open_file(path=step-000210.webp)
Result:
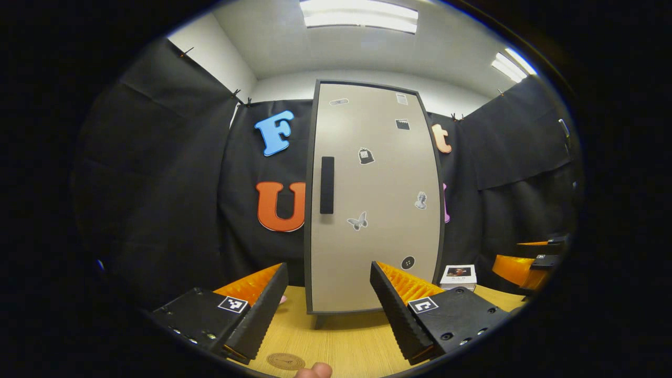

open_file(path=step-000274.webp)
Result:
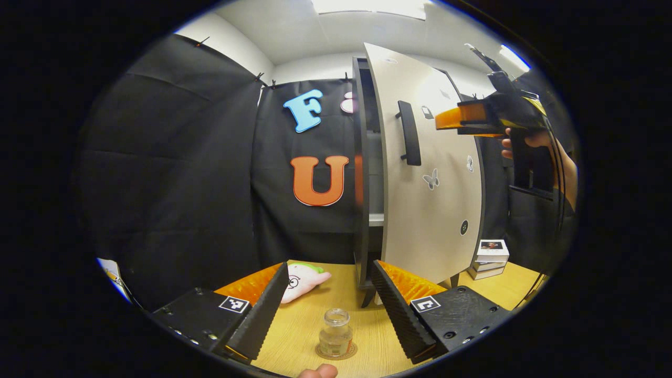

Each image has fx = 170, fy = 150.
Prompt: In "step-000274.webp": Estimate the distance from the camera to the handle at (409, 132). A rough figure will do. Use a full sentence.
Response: The depth at the handle at (409, 132) is 34 cm.

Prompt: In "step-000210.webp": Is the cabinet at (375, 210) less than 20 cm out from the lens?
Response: No

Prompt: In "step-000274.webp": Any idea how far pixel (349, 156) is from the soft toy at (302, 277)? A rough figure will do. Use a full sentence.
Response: Measured point to point, pixel (349, 156) and the soft toy at (302, 277) are 66 cm apart.

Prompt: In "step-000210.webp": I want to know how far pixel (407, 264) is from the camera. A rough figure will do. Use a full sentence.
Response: The range from the camera to pixel (407, 264) is 37 cm.

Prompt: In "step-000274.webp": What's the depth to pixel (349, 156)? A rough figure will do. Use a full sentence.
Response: Relative to the camera, pixel (349, 156) sits at a depth of 84 cm.

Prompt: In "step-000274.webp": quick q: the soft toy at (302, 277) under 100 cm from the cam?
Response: Yes

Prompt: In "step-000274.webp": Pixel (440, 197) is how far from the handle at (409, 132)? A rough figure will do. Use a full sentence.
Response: The estimated distance from pixel (440, 197) to the handle at (409, 132) is 19 cm.

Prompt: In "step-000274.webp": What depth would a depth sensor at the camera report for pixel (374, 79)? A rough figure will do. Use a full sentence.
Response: The depth at pixel (374, 79) is 37 cm.

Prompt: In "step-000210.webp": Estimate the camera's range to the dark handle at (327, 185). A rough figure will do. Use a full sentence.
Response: The depth of the dark handle at (327, 185) is 37 cm.

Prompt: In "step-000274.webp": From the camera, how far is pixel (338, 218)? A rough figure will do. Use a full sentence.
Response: In camera coordinates, pixel (338, 218) has a depth of 81 cm.

